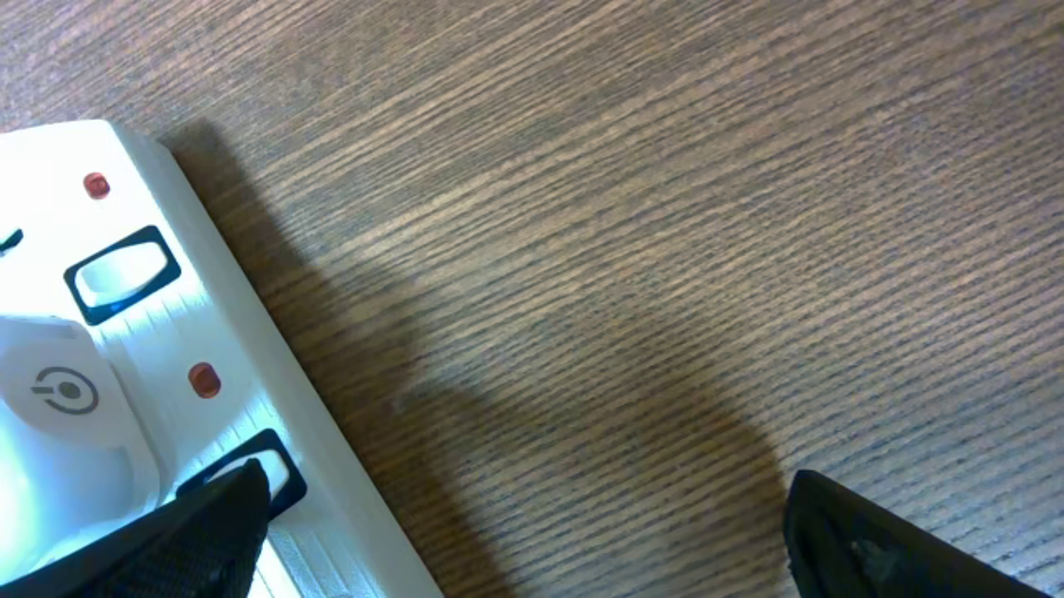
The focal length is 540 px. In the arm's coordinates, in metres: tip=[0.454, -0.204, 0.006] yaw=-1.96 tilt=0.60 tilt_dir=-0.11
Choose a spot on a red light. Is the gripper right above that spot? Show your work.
Red light: pixel (97, 188)
Spot straight below the gripper: (541, 478)
Offset right in the picture ≈ -0.096 m
Offset up in the picture ≈ 0.061 m
Picture right, in the arm's axes = (cos(yaw), sin(yaw)) = (cos(-1.96), sin(-1.96)) = (-0.379, -0.925)
Picture up, in the arm's axes = (-sin(yaw), cos(yaw)) = (0.925, -0.379)
Move = offset right × picture right + offset up × picture up = -0.096 × (-0.379, -0.925) + 0.061 × (0.925, -0.379) = (0.093, 0.066) m
Target = tip + move = (0.454, -0.204) + (0.093, 0.066) = (0.547, -0.138) m
Length of the move = √(0.093² + 0.066²) = 0.114 m
Lined up (within 0.02 m)? 0.114 ≥ 0.02, so no
